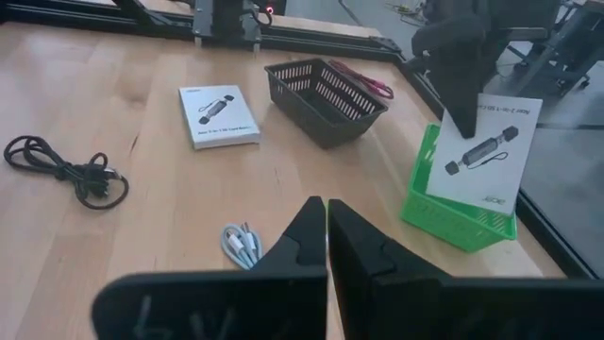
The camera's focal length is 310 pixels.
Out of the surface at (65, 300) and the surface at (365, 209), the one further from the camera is the surface at (365, 209).
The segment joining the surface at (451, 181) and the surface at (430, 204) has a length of 5.2 cm.
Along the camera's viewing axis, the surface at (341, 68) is 61.3 cm out.
